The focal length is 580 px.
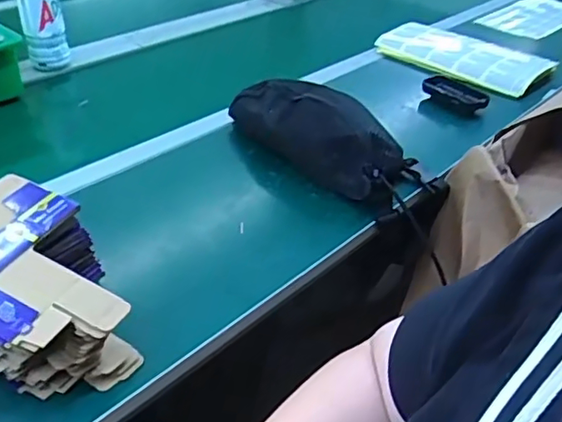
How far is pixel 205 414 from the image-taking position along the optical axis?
3.181ft

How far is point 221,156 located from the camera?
829 millimetres

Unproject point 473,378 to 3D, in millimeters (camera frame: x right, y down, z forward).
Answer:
(93, 81, 281)

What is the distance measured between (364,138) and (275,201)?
5.72 inches

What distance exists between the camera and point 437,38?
1.174 m

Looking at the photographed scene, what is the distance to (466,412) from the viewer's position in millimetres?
268

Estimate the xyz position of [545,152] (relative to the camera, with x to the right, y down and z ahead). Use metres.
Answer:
(0.379, -0.084, 0.829)

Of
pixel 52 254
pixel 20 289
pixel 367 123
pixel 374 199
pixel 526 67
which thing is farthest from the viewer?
pixel 526 67

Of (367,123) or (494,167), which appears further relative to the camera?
(367,123)

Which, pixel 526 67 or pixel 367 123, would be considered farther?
pixel 526 67

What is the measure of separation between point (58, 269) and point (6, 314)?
0.055 m

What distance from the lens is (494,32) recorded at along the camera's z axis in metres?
1.278

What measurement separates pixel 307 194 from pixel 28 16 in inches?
22.77

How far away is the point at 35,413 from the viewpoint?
47.5 cm

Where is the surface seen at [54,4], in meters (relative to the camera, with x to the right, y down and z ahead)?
(-0.372, -0.340, 0.966)

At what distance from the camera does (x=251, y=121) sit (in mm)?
806

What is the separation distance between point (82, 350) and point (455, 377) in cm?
30.2

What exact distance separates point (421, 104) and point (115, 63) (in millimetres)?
563

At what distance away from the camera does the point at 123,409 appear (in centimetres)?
48.0

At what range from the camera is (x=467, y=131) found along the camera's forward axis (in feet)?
3.016

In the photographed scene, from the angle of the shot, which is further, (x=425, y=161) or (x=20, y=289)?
(x=425, y=161)

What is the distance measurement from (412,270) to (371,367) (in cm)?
38.1

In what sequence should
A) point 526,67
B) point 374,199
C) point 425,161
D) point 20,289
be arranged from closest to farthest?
point 20,289, point 374,199, point 425,161, point 526,67
